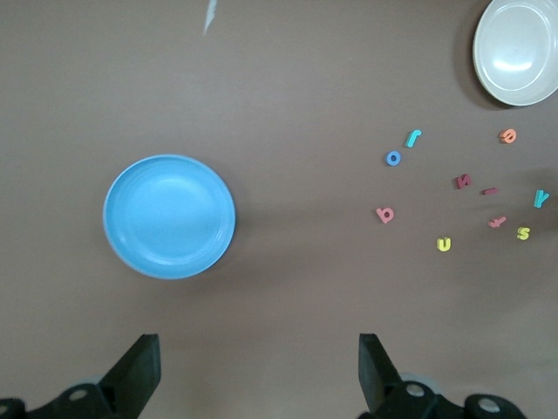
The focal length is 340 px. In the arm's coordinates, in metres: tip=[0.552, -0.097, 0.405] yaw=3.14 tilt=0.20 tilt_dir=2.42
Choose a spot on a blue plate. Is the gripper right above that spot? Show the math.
Blue plate: at (170, 217)
Spot straight below the gripper: (237, 198)
Error right in the picture ≈ -0.109 m
Error up in the picture ≈ -0.025 m
Picture right, in the arm's axes = (cos(yaw), sin(yaw)) = (cos(3.14), sin(3.14)) = (-1.000, 0.002)
Picture up, in the arm's axes = (-sin(yaw), cos(yaw)) = (-0.002, -1.000)
Move = error right × picture right + error up × picture up = -0.109 × (-1.000, 0.002) + (-0.025) × (-0.002, -1.000) = (0.109, 0.025) m
Target = tip + move = (0.552, -0.097) + (0.109, 0.025) = (0.661, -0.072) m
Length of the move = √(0.109² + 0.025²) = 0.112 m
Lined up (within 0.02 m)? 0.112 ≥ 0.02, so no
